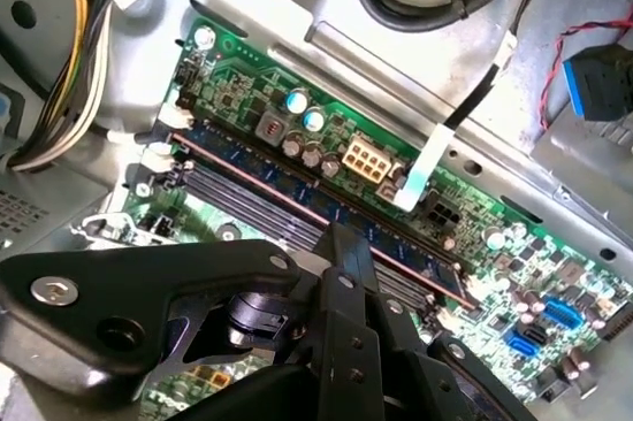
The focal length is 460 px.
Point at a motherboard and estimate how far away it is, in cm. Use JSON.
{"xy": [276, 161], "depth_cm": 18.8}
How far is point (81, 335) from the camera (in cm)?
6.5
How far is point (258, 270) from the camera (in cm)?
10.4
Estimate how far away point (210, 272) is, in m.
0.093
